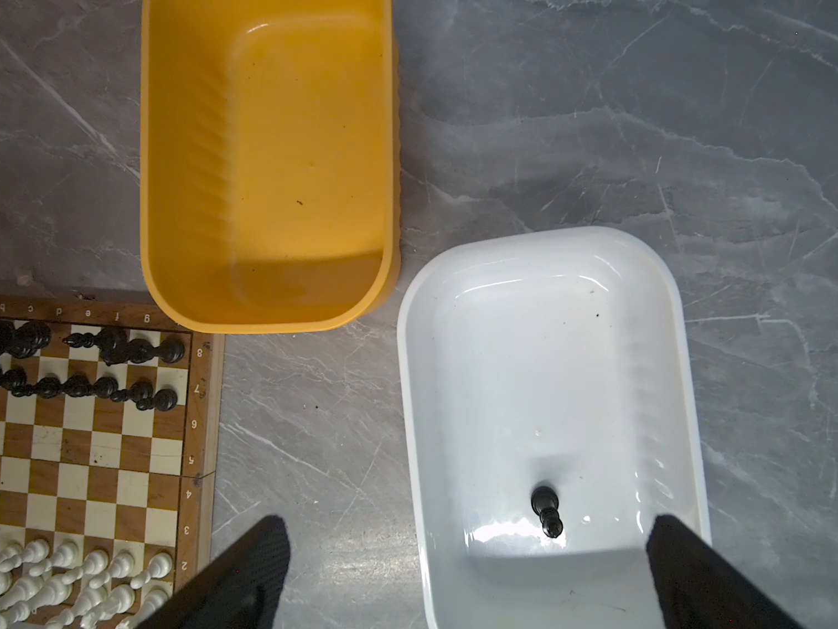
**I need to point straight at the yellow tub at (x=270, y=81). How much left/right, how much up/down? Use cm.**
In the plane at right angles to the fingers, the tool must move to align with the yellow tub at (x=270, y=81) by 15.3 cm to the left and 11.3 cm up.

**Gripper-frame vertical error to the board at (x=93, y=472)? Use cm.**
The gripper's vertical error to the board at (x=93, y=472), expressed in its own frame, is 14.3 cm down.

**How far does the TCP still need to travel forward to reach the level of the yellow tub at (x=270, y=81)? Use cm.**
To be level with the yellow tub at (x=270, y=81), the gripper must still advance 28.9 cm.

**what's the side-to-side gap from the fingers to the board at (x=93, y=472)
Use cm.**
Seen from the wrist camera, the board at (x=93, y=472) is offset from the fingertips by 28.8 cm to the left.

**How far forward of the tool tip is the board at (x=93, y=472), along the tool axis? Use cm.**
The forward offset of the board at (x=93, y=472) from the gripper's fingertips along the gripper's axis is 15.1 cm.

